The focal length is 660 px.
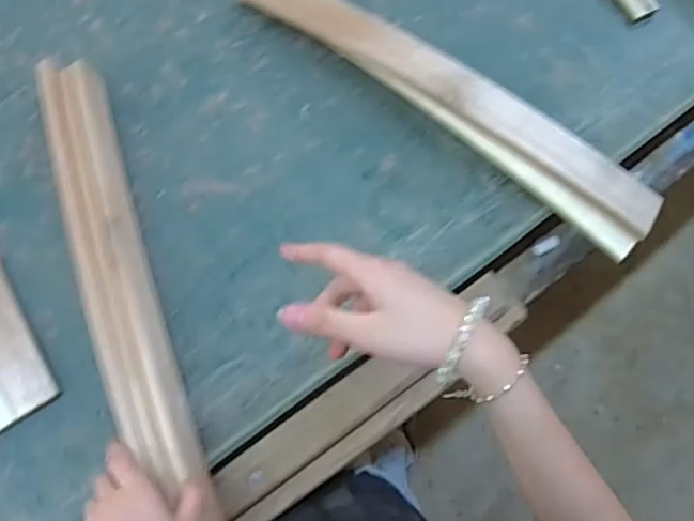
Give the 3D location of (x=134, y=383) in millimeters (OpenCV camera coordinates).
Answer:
(-148, 83, 434)

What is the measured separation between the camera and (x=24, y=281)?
1.684 feet

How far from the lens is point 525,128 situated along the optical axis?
0.536m

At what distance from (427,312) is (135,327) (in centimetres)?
21.6

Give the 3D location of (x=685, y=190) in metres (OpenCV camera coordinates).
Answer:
(0.862, -0.207, 1.525)

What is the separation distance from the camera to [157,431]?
0.426m

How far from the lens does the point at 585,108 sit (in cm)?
60.6

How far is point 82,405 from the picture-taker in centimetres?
49.7

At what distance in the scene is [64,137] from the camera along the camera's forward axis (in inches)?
19.30

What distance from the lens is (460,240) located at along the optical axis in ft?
1.790

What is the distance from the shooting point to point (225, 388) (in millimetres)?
499

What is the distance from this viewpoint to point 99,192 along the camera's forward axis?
48.0 cm

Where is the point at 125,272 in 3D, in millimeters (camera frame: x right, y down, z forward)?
(-161, 6, 463)
